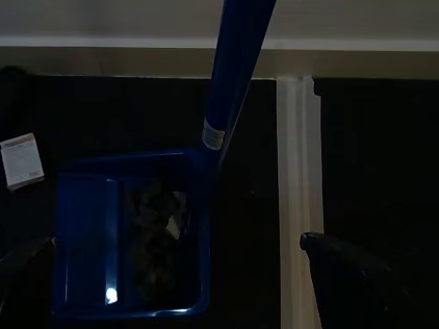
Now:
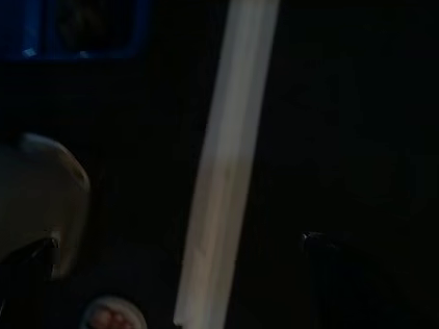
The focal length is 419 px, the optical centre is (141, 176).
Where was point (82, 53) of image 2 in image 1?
[157, 312]
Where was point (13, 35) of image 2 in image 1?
[96, 293]
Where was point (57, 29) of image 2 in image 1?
[133, 286]
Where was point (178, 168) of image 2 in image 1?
out of view
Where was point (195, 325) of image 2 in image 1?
out of view
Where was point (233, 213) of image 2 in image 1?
out of view
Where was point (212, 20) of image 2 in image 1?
[267, 257]
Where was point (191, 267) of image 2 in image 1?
out of view
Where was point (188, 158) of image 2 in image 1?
out of view
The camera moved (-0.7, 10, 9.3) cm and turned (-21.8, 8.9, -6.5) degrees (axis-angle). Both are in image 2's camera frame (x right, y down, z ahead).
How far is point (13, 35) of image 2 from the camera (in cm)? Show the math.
In image 1: (96, 293)
Lens distortion: small
Corrected for the turn = (96, 293) rotated by (21.8, -8.9, 6.5) degrees = (26, 122)
Shift in y = 122 - 35 = 87 px
Pixels from centre = 122 - 176 = -54 px
Depth = (focal length * move down - pixels from centre * move ahead) / shift = (419 * 10 - (-54) * 9.3) / 87 = (4190 - (-502.2)) / 87 = 4692.2 / 87 = 53.9 cm
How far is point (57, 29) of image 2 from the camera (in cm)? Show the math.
In image 1: (133, 286)
Lens distortion: small
Corrected for the turn = (133, 286) rotated by (21.8, -8.9, 6.5) degrees = (64, 119)
Shift in y = 119 - 29 = 90 px
Pixels from centre = 119 - 176 = -57 px
Depth = (focal length * move down - pixels from centre * move ahead) / shift = (419 * 10 - (-57) * 9.3) / 90 = (4190 - (-530.1)) / 90 = 4720.1 / 90 = 52.4 cm
